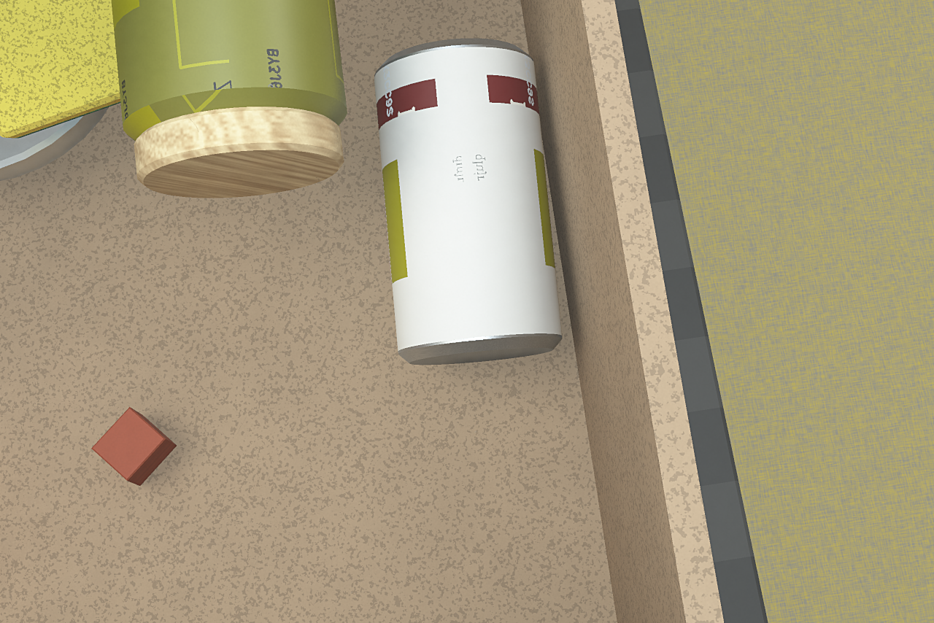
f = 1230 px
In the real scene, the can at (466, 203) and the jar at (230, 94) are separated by 0.103 m, point to point.
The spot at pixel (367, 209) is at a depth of 0.542 m.
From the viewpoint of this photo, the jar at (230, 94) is 0.406 m away.
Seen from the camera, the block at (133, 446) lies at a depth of 0.496 m.
